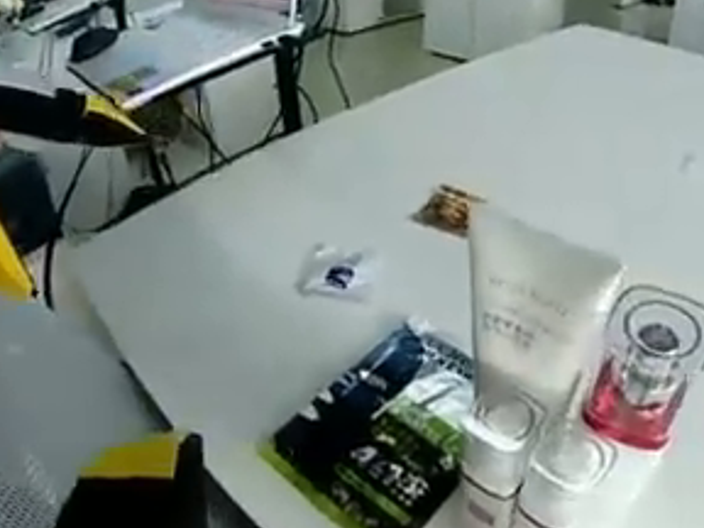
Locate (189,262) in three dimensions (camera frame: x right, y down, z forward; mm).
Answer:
(-158, 2, 482)

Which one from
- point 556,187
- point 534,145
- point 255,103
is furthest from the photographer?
point 255,103

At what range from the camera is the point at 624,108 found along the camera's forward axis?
0.66 meters

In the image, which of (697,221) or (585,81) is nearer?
(697,221)

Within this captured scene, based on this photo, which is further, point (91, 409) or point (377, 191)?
point (377, 191)

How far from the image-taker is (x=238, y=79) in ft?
6.89

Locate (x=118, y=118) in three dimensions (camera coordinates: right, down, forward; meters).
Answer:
(-0.153, -0.084, 0.295)

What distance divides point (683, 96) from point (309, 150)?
60.3 centimetres

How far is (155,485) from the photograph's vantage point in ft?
0.29

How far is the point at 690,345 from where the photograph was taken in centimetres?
14.2

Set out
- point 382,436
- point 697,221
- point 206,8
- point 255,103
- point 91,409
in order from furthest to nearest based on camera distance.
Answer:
1. point 255,103
2. point 206,8
3. point 697,221
4. point 91,409
5. point 382,436

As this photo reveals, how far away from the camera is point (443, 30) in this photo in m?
2.90

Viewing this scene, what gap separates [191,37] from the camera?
2.135 feet

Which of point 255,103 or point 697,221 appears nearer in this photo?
point 697,221

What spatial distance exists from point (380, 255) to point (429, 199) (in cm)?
9.9

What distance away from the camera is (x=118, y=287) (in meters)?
0.47

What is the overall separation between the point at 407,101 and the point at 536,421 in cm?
62.3

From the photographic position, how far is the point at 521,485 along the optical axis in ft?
0.60

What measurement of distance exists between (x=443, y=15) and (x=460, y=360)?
9.784ft

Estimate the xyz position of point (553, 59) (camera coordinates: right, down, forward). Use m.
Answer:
(0.359, -0.379, 0.845)

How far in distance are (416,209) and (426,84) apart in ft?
1.17

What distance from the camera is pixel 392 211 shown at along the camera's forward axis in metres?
0.51

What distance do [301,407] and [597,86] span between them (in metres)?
0.69
